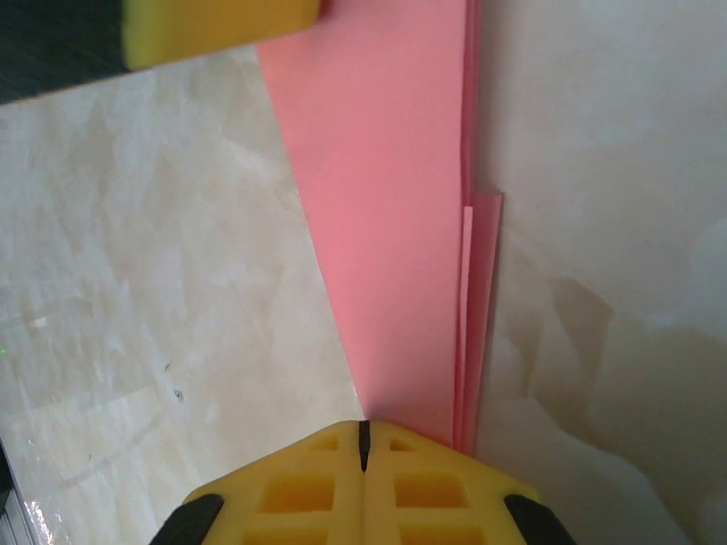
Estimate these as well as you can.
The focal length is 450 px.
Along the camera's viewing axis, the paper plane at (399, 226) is 8.7 cm out.
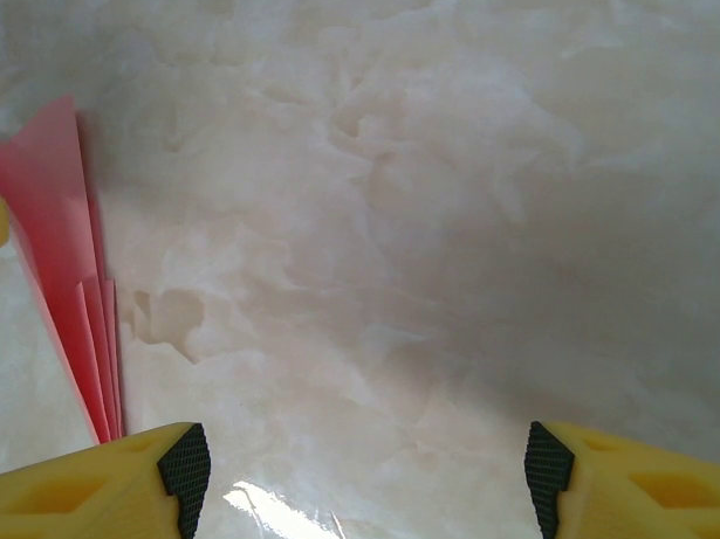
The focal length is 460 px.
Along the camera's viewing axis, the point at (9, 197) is 24.6 cm out.
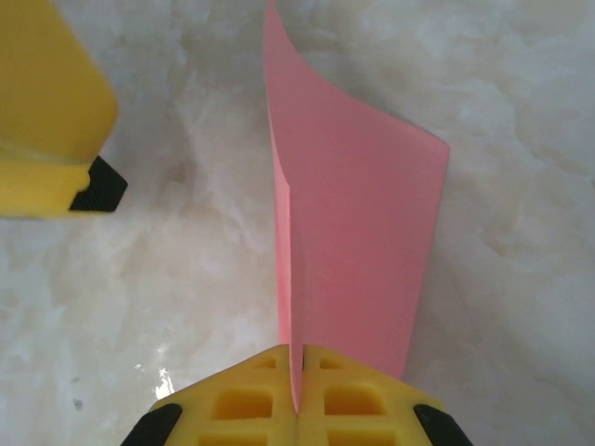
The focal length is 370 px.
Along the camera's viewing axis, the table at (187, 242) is 16.7 cm out.
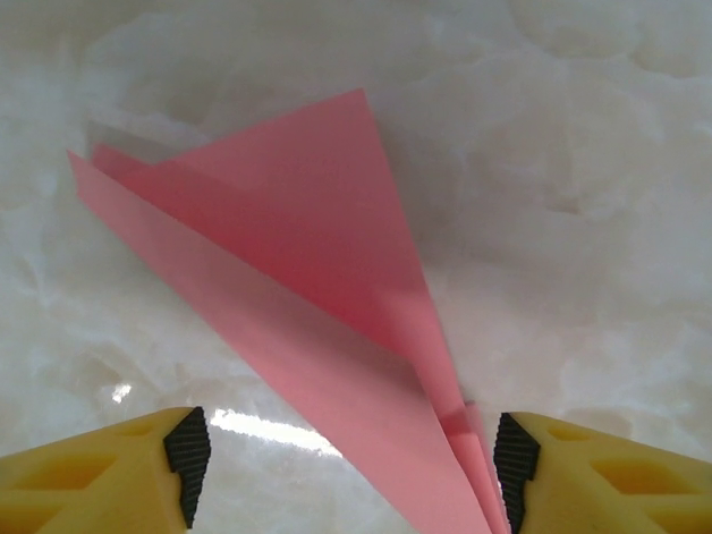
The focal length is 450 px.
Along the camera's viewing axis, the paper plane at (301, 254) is 12.6 cm out.
